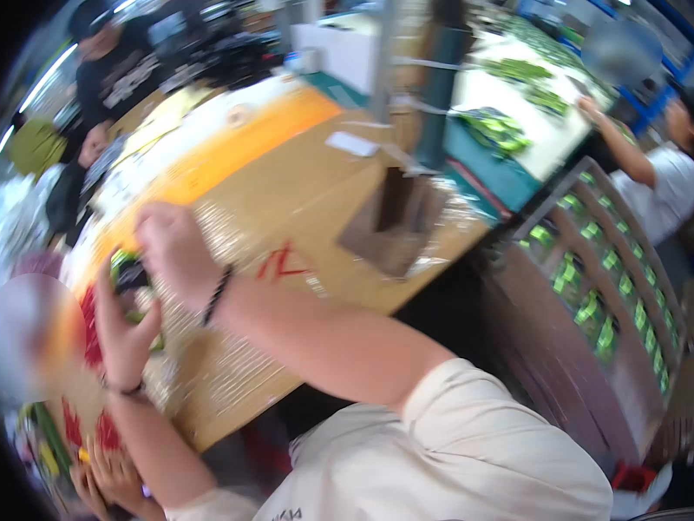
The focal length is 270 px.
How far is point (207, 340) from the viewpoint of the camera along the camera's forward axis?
0.298 metres

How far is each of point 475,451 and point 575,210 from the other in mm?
474

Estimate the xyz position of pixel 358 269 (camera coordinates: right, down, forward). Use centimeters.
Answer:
(1.4, 1.1, 32.7)

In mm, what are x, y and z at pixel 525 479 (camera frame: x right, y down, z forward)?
(122, 158, 108)

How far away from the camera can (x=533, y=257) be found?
33.7 cm

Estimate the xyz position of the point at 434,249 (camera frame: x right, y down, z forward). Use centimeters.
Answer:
(11.5, -1.5, 33.8)

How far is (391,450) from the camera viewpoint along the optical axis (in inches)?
9.41

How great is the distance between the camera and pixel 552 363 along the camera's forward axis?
39.1 cm

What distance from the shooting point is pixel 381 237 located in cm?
32.7

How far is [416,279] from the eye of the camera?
325mm

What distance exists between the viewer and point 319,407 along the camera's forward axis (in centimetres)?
53.6

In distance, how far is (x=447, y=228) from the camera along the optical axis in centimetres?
34.9

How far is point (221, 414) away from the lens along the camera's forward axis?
0.894 ft
